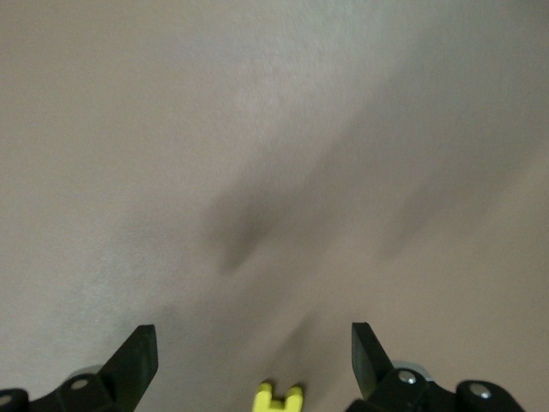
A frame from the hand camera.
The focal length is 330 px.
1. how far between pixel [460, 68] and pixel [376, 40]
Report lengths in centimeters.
5 centimeters
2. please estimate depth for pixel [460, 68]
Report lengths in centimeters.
19 centimeters
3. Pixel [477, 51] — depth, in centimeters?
19 centimeters
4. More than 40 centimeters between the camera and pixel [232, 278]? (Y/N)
N
